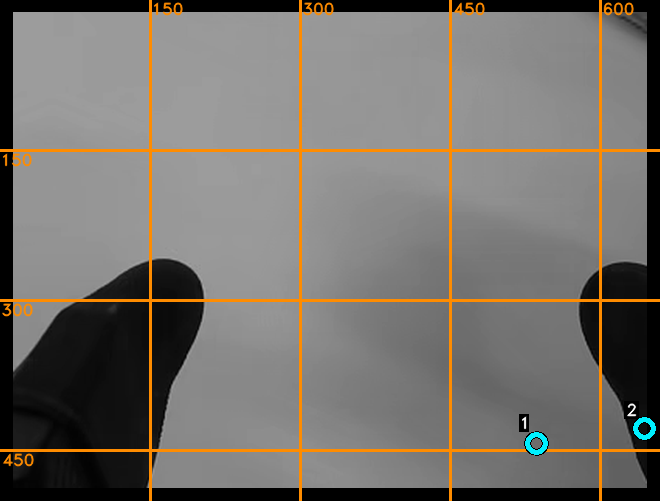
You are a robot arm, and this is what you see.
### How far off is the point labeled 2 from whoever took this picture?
8.3 centimetres

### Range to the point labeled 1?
9.9 centimetres

